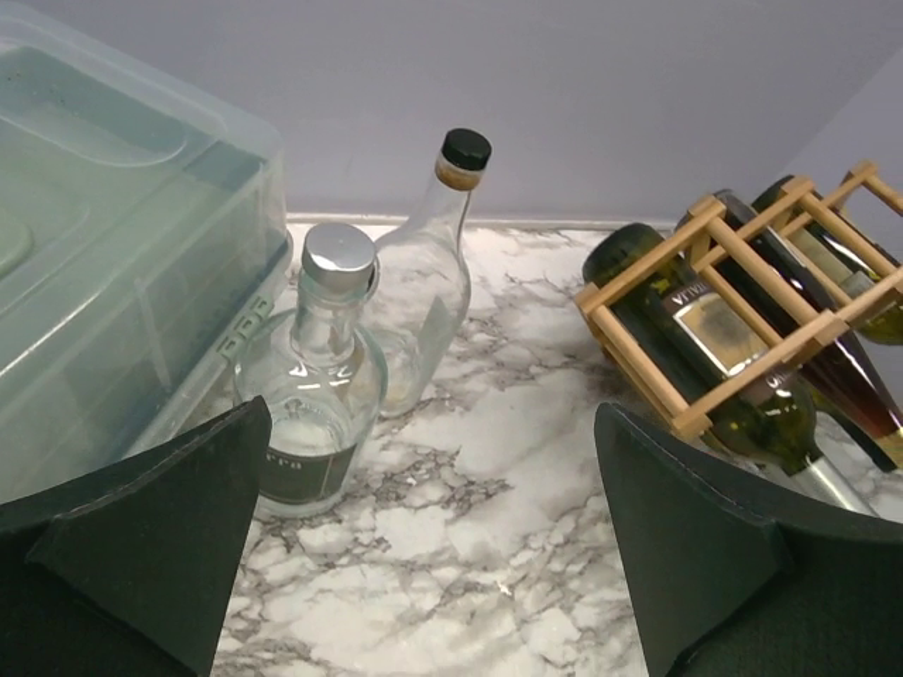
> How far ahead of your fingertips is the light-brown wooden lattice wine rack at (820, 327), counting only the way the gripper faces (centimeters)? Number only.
15.5
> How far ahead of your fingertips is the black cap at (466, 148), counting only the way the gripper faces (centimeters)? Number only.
20.5
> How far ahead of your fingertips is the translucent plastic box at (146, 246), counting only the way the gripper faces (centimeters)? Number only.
12.4
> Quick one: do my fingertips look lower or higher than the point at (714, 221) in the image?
Lower.
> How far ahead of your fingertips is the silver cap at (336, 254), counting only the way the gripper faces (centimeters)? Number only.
11.3
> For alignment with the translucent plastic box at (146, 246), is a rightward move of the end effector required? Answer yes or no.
No.
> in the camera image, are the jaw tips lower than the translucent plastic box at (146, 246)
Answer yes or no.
Yes.
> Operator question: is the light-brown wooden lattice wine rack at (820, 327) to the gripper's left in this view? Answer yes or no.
No.
